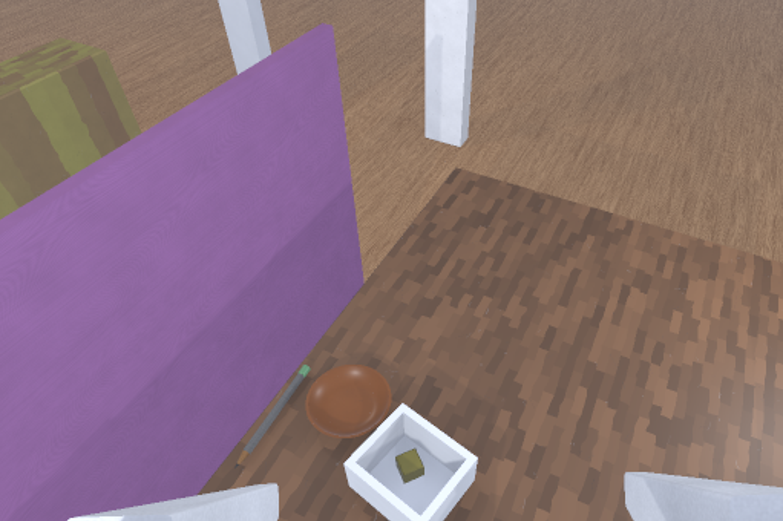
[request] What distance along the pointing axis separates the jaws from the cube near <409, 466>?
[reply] 39.6 cm.
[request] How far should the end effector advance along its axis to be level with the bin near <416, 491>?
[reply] 40.2 cm.
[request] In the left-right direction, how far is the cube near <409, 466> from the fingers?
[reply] 3.9 cm left.
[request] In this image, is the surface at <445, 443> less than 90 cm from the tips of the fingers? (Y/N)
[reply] Y.
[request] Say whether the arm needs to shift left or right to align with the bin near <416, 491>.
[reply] Left.
